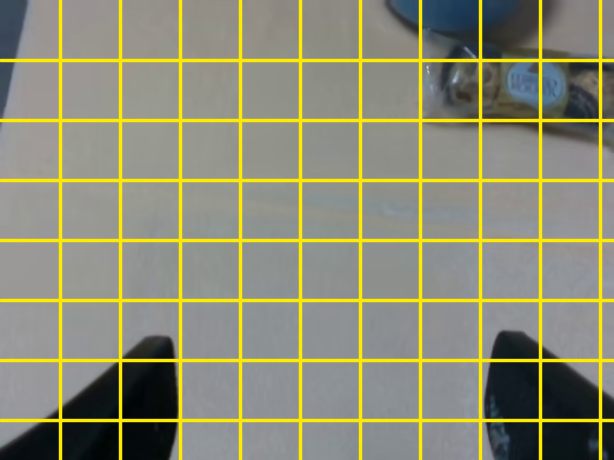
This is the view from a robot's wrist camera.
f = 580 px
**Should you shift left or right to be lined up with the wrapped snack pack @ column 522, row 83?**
Right

